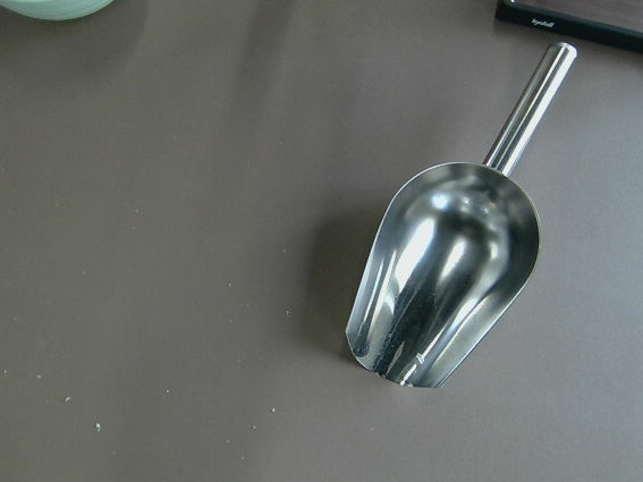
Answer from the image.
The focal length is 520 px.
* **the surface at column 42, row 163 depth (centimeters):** 36.5
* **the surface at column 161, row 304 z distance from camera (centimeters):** 34.8
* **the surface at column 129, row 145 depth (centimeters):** 36.9
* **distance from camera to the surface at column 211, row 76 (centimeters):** 38.1
